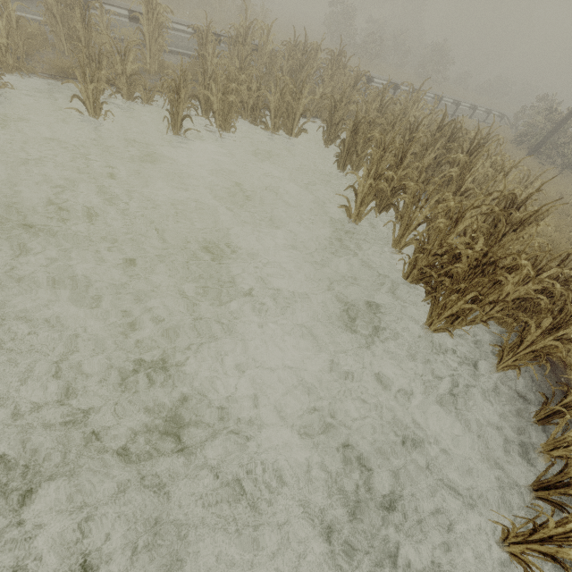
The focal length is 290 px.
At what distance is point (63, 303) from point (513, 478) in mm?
5776

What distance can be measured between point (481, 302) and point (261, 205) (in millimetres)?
4464

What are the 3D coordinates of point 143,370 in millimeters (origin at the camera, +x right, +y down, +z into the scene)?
(-1663, 985, 3336)

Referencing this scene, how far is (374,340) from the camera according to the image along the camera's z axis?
14.0ft

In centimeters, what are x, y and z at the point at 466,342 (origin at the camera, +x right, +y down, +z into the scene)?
(289, 91, 456)

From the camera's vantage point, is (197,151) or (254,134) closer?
(197,151)

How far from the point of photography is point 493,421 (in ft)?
12.1

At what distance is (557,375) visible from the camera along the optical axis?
4.42 metres

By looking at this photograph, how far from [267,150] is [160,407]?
7.55 metres

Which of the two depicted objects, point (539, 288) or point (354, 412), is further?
point (539, 288)

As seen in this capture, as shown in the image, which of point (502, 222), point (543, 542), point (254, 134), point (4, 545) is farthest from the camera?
point (254, 134)

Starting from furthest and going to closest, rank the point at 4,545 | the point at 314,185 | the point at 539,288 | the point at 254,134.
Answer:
the point at 254,134, the point at 314,185, the point at 539,288, the point at 4,545

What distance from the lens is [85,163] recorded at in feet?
19.0

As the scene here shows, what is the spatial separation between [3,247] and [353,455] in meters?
5.29

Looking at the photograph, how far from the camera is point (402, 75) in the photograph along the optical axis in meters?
26.0

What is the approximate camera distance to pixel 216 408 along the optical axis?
3201mm

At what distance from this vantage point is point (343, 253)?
5625mm

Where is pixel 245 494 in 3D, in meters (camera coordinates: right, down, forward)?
(-0.39, 1.98, 2.71)

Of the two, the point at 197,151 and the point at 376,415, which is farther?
the point at 197,151

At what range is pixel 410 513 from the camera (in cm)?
284

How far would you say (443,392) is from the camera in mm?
3859

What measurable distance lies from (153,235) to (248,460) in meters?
3.83

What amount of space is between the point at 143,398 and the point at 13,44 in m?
8.03
